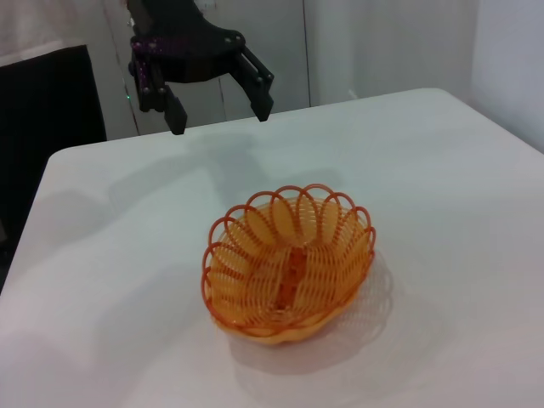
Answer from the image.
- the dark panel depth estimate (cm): 119.2
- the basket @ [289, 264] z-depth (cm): 48.4
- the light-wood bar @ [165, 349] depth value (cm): Not visible.
